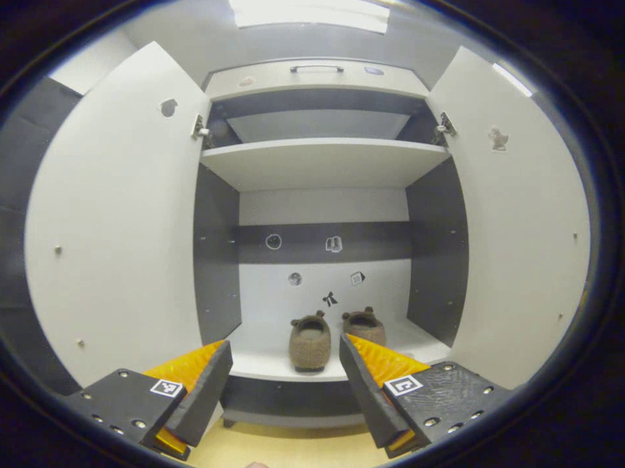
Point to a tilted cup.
Not in frame
